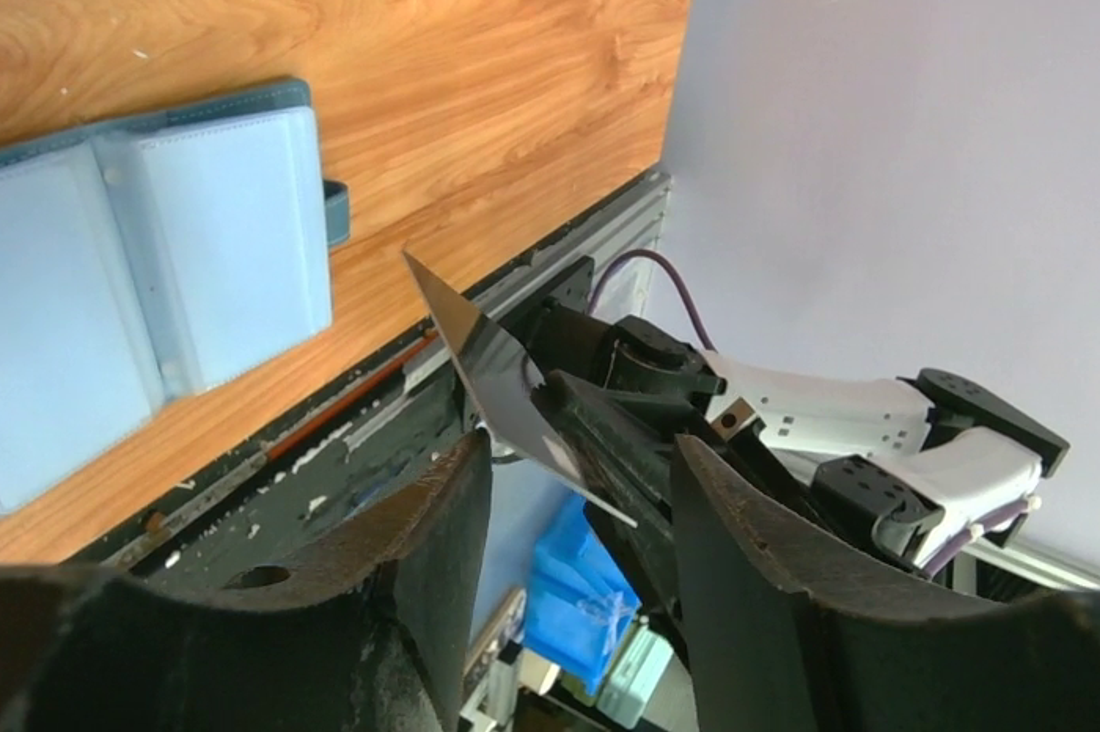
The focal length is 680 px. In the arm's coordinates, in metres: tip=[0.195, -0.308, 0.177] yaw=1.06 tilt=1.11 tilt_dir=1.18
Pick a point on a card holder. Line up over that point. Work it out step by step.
Card holder: at (117, 244)
Where the gripper would land: (101, 249)
Offset right in the image ≈ 0.005 m
Offset up in the image ≈ -0.002 m
Image right, in the arm's axes = (cos(yaw), sin(yaw)) = (cos(1.06), sin(1.06)) = (0.489, 0.872)
Image up, in the arm's axes = (-sin(yaw), cos(yaw)) = (-0.872, 0.489)
Move = offset right × image right + offset up × image up = 0.005 × (0.489, 0.872) + (-0.002) × (-0.872, 0.489) = (0.004, 0.003) m
Goal = tip + move = (0.195, -0.308) + (0.004, 0.003) = (0.199, -0.305) m
Distance to move = √(0.004² + 0.003²) = 0.005 m
Lined up before the move (within 0.02 m)? 0.005 < 0.02, so yes
